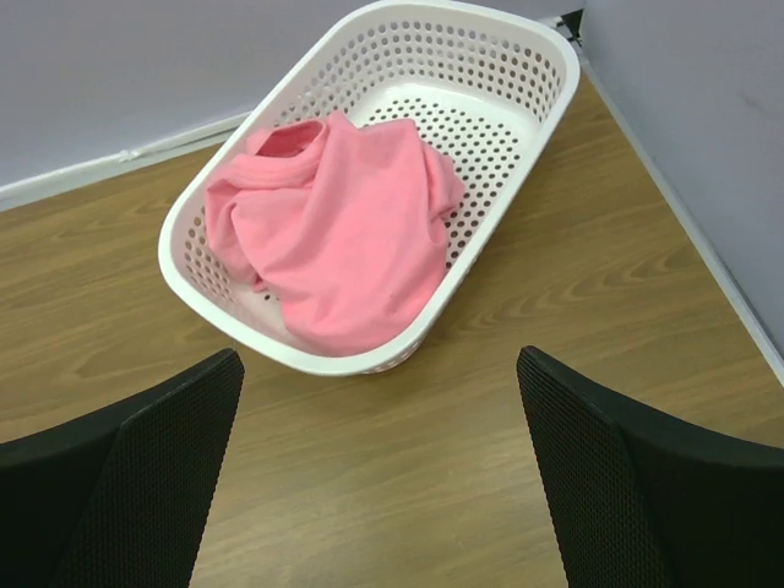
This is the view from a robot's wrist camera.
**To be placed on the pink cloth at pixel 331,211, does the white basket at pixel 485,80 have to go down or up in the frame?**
down

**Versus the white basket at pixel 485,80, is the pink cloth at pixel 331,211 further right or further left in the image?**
left

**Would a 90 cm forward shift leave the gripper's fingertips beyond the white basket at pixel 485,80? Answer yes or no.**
yes

